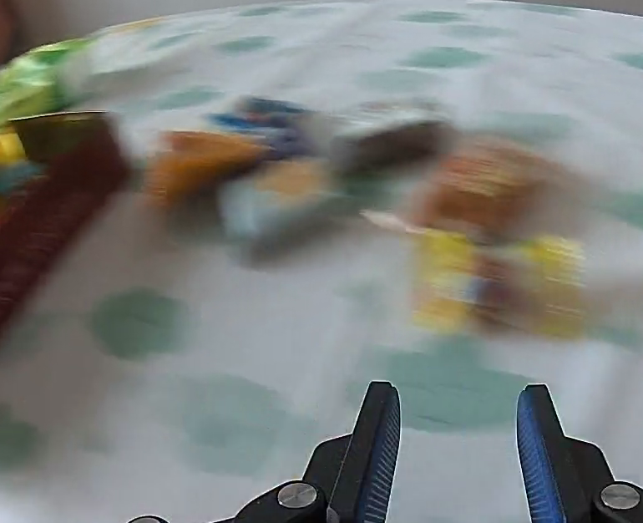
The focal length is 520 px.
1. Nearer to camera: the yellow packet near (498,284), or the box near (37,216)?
yellow packet
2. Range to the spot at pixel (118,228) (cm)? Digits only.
31.8
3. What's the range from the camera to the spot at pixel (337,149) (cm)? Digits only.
29.4
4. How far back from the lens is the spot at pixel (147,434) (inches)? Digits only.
8.0
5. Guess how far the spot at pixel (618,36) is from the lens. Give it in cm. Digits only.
39.4
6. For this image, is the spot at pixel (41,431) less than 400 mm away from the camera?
Yes.
